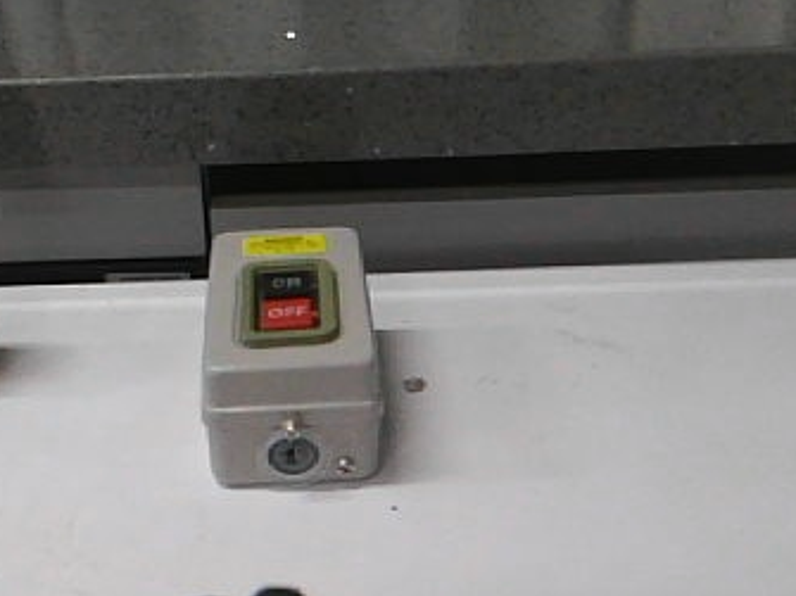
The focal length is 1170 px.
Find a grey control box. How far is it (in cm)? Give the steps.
Pixel: (291, 388)
Endpoints: (203, 362), (381, 352)
Span in pixels = sqrt((381 - 203)^2 + (362 - 352)^2) = 178 px
Actual span: about 5.7 cm
Depth = focal length * actual span / span in pixels = 1170 * 5.7 / 178 = 37.5 cm
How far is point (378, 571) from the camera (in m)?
0.357
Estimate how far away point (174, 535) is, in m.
0.377
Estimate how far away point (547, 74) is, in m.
0.458
